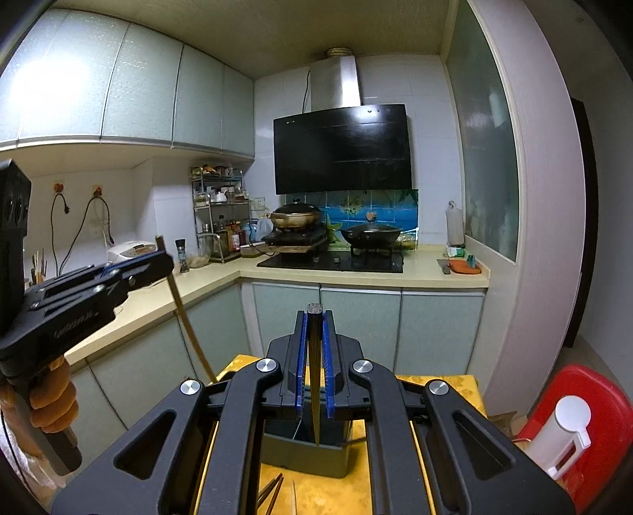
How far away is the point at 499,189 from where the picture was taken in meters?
0.713

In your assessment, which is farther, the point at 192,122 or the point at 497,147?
the point at 192,122

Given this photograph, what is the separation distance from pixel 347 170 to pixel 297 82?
2.655 ft

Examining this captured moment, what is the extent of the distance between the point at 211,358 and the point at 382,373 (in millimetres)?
1163

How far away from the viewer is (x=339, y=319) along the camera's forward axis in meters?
1.099

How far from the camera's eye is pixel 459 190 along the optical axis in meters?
1.254

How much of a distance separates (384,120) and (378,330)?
113.2cm

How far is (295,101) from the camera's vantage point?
144.3cm

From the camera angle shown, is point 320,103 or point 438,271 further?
point 320,103

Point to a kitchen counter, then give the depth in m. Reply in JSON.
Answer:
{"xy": [395, 277], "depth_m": 0.979}

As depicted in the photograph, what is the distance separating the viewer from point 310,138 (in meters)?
1.361

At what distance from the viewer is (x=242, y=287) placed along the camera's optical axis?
1251 mm

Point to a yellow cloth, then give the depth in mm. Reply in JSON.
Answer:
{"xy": [461, 385], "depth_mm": 452}

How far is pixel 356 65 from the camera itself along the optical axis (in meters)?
1.228

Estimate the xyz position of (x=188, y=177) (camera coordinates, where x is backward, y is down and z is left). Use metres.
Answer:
(-1.291, -0.506, 0.769)

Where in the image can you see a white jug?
[565,432]

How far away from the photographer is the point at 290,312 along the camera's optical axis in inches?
46.52

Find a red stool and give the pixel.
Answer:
(605,400)

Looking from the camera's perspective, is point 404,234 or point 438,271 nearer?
point 438,271

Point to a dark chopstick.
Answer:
(315,396)

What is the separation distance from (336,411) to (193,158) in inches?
61.02

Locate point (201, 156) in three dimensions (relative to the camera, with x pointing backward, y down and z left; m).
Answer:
(-1.269, -0.624, 0.684)
